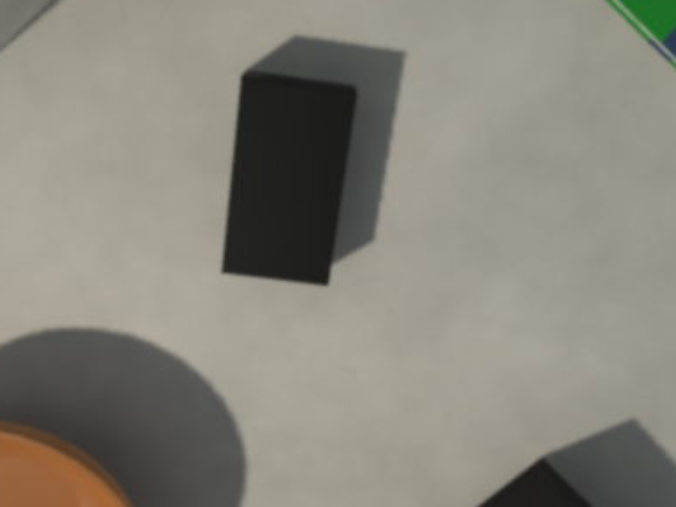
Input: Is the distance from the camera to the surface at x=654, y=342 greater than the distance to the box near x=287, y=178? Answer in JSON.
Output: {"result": true}
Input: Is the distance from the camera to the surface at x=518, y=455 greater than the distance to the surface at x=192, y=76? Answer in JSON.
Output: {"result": true}
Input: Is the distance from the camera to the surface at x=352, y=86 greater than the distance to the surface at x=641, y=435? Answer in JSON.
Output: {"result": false}
